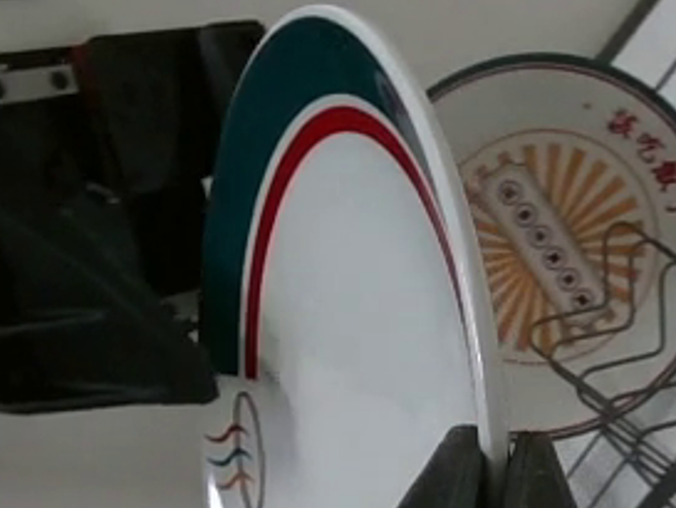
Query: Do you have the orange-patterned plate in sight? True or false?
Result: True
Query: Depth of the spot at (290, 21) from the viewer, in mm? Digits only.
Result: 210
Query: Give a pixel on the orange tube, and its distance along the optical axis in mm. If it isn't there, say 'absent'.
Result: absent
